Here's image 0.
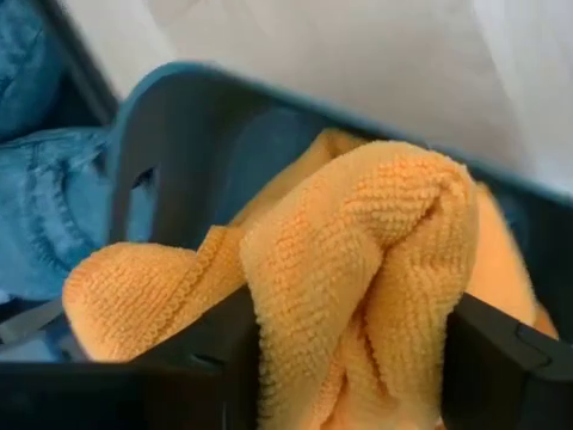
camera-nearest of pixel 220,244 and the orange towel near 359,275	The orange towel near 359,275
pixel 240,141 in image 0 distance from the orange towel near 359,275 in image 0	6 inches
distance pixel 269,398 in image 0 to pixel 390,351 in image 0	1 inch
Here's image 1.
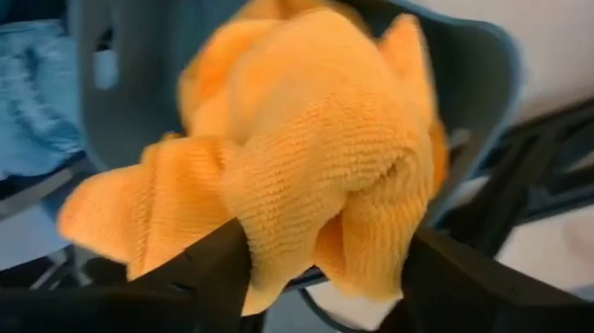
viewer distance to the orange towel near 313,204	3 inches
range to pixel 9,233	23 inches
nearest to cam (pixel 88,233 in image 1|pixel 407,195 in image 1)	Pixel 407,195 in image 1
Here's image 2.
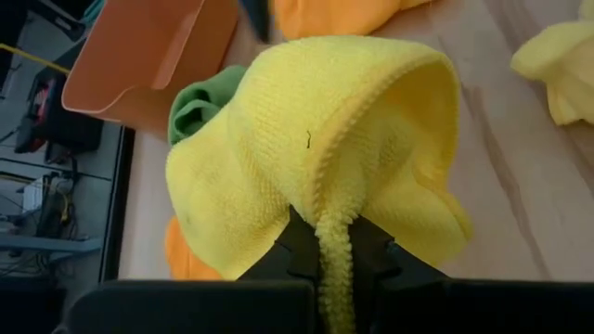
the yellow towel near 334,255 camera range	3 inches
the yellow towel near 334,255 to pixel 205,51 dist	17 inches
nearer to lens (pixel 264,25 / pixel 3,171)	Pixel 264,25
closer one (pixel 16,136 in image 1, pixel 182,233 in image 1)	Pixel 182,233 in image 1
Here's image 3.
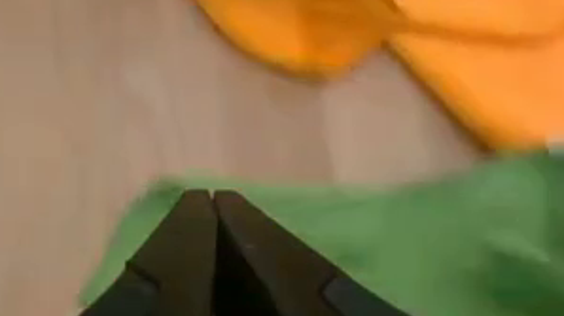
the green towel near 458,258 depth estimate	10 inches
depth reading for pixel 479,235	10 inches
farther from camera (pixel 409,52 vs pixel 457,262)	Pixel 409,52
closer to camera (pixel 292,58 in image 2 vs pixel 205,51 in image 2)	Pixel 292,58 in image 2
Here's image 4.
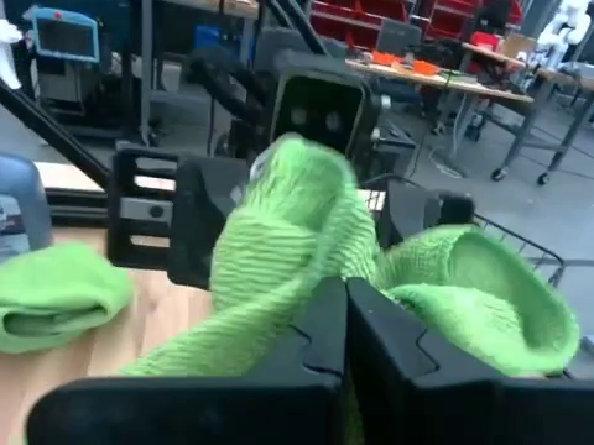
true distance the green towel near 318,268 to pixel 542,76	140 inches
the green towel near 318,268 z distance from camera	4 inches
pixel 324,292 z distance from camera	4 inches
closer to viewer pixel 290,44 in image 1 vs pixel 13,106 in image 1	Pixel 290,44 in image 1
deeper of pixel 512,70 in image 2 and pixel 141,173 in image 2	Pixel 141,173 in image 2
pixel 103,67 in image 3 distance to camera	10 inches
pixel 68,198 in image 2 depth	100 inches
